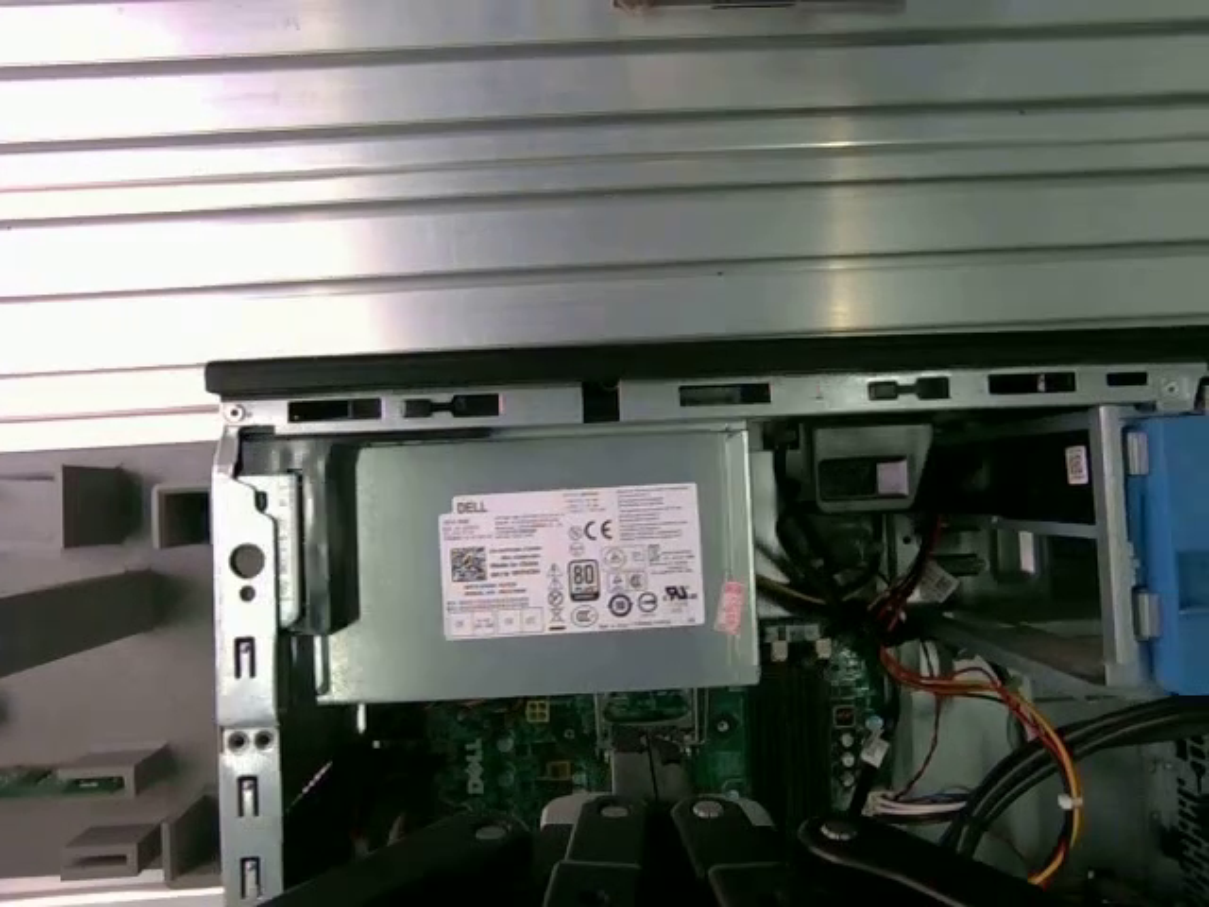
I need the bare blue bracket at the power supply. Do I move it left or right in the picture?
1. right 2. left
2. left

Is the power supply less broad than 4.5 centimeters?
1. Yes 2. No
2. No

